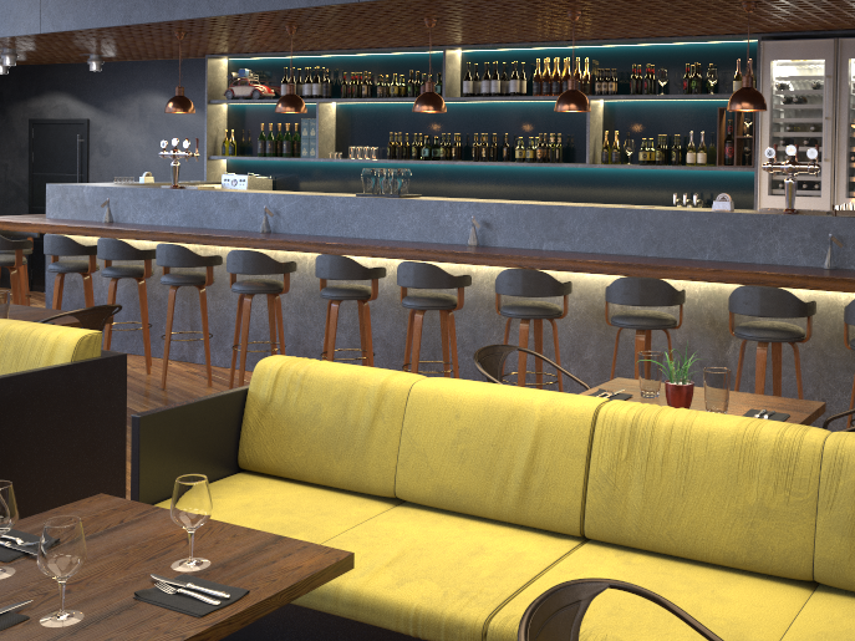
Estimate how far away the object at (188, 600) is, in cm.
243.1
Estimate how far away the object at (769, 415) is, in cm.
412.0
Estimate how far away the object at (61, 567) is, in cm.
229.0
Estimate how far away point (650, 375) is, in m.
4.425
